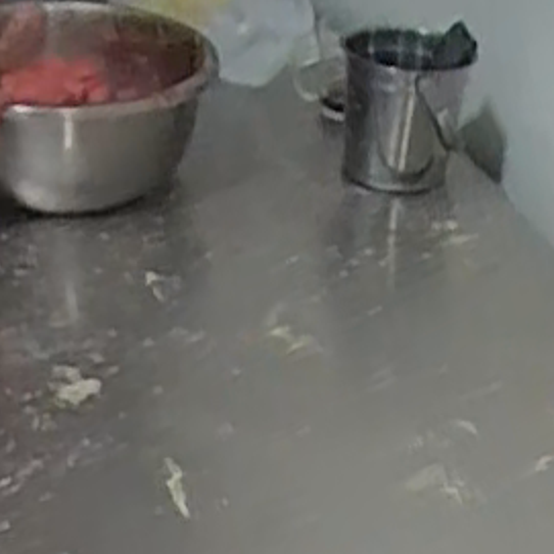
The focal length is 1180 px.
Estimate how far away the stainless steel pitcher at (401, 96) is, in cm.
109.8
